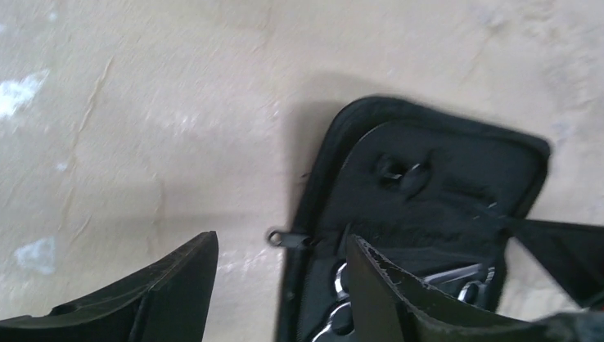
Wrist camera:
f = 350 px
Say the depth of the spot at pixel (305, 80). 21.1 centimeters
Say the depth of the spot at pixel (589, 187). 38.9 centimeters
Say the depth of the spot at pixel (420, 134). 23.4 centimeters
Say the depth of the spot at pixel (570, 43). 34.2 centimeters
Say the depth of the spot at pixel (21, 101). 14.8 centimeters
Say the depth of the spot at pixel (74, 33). 15.6 centimeters
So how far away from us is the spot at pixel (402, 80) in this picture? 24.7 centimeters
